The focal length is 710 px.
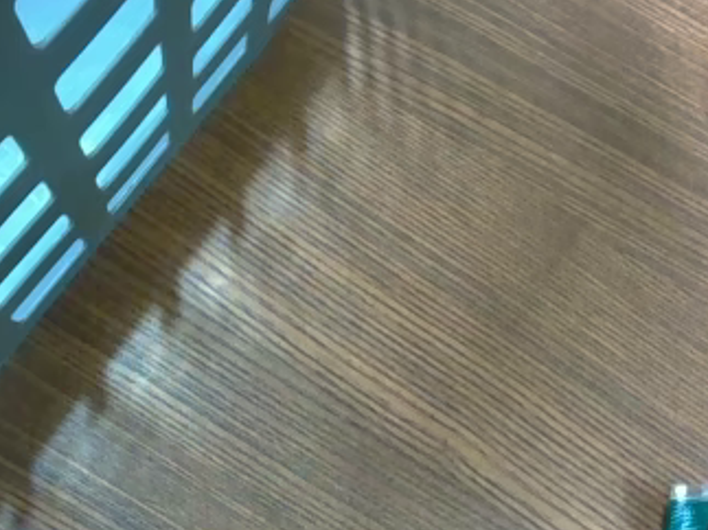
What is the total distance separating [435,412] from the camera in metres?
0.231

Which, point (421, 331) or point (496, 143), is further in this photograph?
point (496, 143)

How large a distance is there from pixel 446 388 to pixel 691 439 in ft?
0.280

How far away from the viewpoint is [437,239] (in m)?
0.247

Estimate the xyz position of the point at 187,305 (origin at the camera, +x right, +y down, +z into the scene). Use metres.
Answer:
(-0.055, 0.013, 0.232)

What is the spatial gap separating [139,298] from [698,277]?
0.636 ft

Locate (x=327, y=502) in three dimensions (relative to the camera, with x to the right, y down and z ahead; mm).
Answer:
(-8, 74, 220)

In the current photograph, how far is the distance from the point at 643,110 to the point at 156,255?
18.5 centimetres

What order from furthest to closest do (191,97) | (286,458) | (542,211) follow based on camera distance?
1. (542,211)
2. (286,458)
3. (191,97)

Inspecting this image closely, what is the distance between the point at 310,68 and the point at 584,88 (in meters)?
0.102

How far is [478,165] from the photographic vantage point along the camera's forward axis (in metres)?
0.257

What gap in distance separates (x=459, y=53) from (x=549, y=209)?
0.221 ft

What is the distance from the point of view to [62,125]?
12.5cm

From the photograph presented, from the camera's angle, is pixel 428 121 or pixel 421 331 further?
pixel 428 121

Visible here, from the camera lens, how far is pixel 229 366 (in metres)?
0.228

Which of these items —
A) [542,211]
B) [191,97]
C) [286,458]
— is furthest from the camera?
[542,211]

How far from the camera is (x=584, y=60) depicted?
0.273 metres

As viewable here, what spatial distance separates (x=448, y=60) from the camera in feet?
0.874

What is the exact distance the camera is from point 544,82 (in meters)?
0.269

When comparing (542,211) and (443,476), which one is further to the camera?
(542,211)

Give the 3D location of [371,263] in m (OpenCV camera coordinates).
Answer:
(0.006, 0.000, 0.242)

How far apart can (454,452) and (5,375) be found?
14.4 cm

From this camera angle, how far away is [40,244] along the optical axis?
0.513 feet
